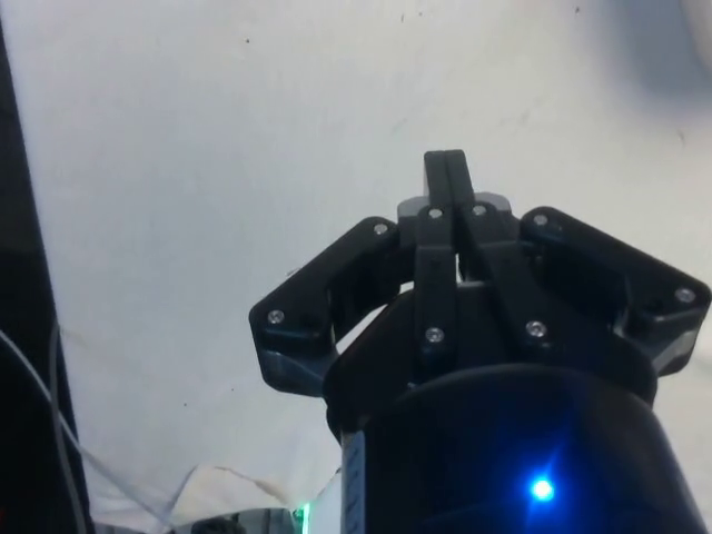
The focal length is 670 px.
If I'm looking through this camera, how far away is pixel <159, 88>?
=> approximately 54.4 centimetres
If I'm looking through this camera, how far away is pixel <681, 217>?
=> approximately 59.6 centimetres
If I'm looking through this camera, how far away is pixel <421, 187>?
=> approximately 58.7 centimetres
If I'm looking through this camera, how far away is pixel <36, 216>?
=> approximately 62.1 centimetres
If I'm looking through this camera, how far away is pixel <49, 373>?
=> approximately 73.3 centimetres
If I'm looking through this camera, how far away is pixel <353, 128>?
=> approximately 55.7 centimetres
